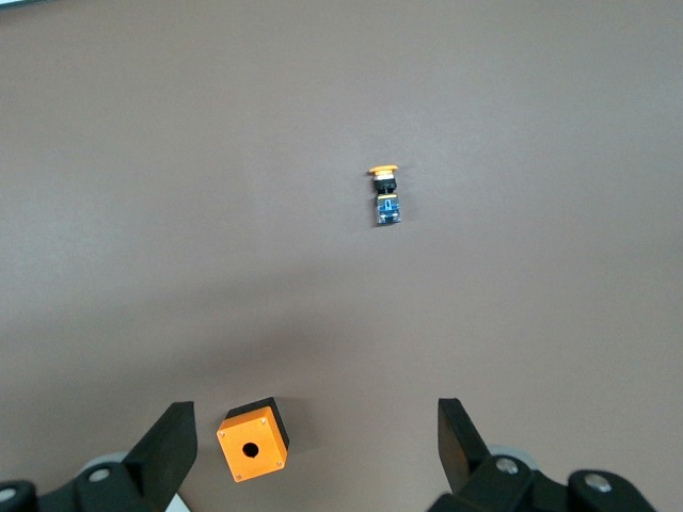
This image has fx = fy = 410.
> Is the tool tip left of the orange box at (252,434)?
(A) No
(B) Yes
(A) No
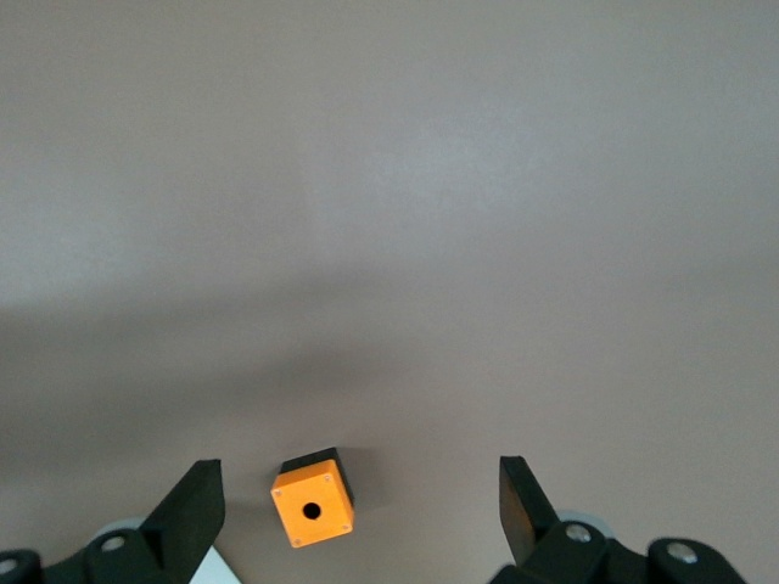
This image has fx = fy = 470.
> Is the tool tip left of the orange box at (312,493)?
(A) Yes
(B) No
(B) No
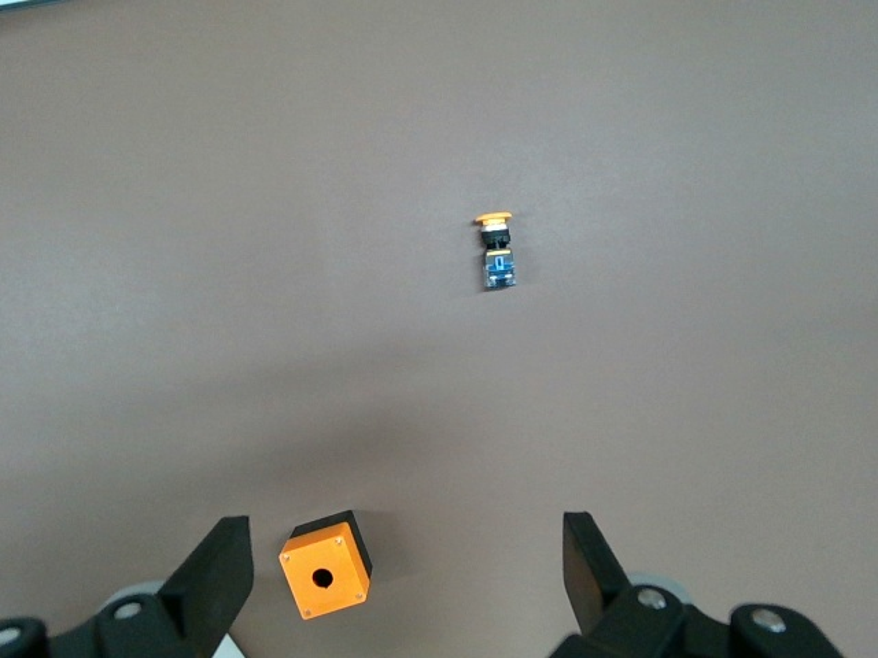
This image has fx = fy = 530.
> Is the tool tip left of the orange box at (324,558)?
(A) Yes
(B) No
(B) No
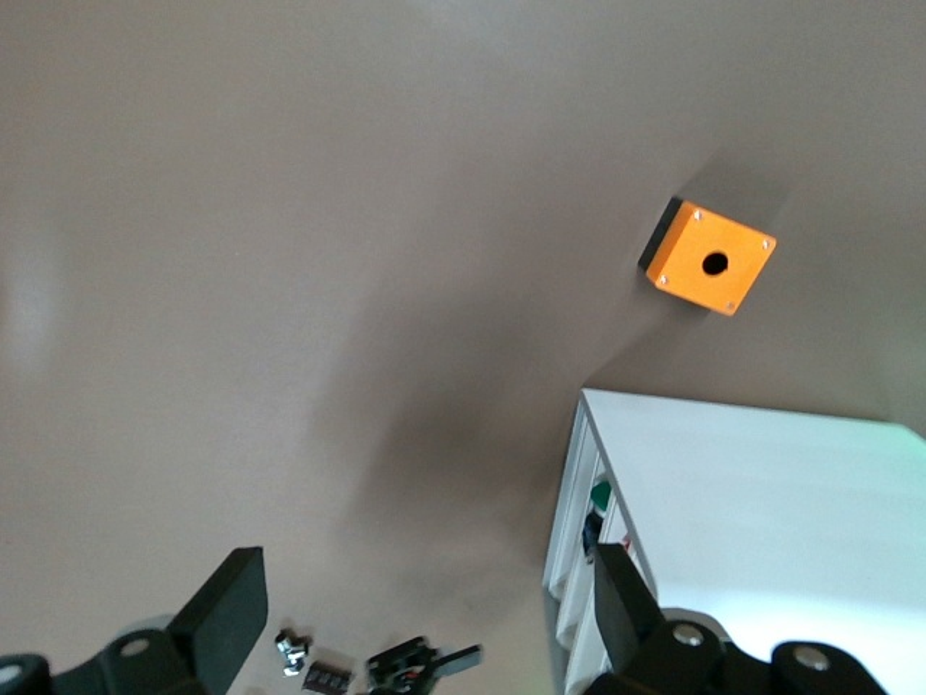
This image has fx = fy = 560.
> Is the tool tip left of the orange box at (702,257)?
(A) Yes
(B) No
(A) Yes
